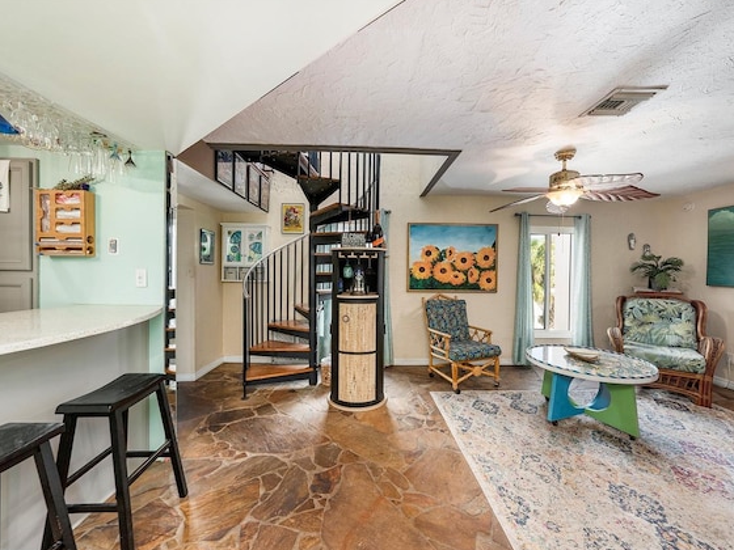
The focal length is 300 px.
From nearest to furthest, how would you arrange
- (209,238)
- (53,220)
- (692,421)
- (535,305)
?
(53,220)
(692,421)
(209,238)
(535,305)

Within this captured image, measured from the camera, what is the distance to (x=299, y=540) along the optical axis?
5.12 ft

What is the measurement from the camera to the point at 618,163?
291 cm

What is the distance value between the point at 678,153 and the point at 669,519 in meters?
2.85

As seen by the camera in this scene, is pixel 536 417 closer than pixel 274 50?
No

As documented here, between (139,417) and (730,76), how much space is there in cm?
404

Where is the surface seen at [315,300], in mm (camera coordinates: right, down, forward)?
(-591, 288, 3451)

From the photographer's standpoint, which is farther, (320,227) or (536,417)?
(320,227)

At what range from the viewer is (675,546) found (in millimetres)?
1540

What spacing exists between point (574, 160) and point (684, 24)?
1.77 meters

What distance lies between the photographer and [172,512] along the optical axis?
5.63 feet

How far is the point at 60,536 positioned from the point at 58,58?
168 cm

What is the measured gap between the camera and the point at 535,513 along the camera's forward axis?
173 cm

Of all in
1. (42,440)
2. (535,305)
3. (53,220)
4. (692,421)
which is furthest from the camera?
(535,305)

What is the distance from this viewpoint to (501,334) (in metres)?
4.45

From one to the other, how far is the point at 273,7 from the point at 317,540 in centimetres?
226

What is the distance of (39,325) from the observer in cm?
133

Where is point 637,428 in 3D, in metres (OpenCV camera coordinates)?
(2.21, 1.25, 2.47)

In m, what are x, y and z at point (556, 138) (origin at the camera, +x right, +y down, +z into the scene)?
(1.48, -1.07, 2.35)

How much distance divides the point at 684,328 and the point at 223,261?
5.82m

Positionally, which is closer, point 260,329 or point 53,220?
point 53,220

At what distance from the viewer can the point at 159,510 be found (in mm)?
1733

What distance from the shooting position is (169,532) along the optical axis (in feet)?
5.22
